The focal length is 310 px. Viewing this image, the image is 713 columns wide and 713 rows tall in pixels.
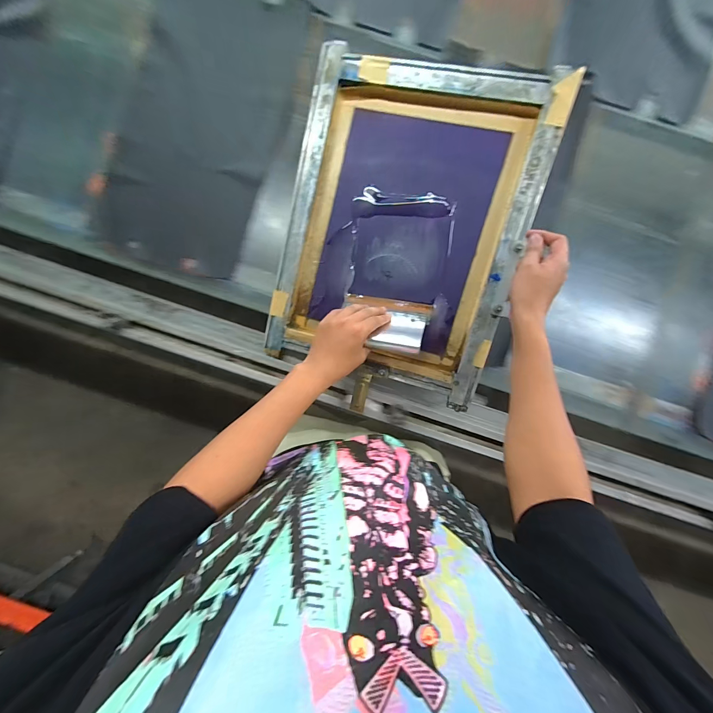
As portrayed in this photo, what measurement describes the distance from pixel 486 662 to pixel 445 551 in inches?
3.39

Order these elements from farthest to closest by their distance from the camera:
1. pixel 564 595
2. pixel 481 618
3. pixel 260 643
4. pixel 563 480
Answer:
pixel 563 480, pixel 564 595, pixel 481 618, pixel 260 643

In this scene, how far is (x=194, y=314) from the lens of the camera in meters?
0.644

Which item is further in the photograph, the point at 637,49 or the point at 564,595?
the point at 637,49

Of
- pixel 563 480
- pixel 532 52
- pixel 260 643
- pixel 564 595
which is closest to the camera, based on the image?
pixel 260 643

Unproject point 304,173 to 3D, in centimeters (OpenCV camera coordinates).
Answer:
(-9.2, -32.2, 54.7)

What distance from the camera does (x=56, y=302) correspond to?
24.78 inches

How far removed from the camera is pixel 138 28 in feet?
2.006

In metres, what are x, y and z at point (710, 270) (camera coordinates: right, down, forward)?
(0.718, -0.175, 0.634)

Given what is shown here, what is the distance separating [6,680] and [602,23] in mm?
1194

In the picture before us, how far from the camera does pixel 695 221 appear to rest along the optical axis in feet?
2.101

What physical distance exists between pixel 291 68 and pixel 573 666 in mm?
939

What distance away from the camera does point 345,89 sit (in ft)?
1.730

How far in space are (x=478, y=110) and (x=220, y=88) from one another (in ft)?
1.727

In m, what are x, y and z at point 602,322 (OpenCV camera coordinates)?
(0.496, -0.068, 0.629)

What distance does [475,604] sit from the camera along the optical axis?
0.713 ft

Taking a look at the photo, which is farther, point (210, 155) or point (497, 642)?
point (210, 155)

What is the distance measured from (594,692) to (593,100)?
89.4cm

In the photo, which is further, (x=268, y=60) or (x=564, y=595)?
(x=268, y=60)

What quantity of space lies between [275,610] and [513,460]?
12.82 inches

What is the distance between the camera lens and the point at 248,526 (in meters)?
0.292

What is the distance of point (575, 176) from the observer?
61.0 cm

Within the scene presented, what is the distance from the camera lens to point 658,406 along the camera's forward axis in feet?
2.040
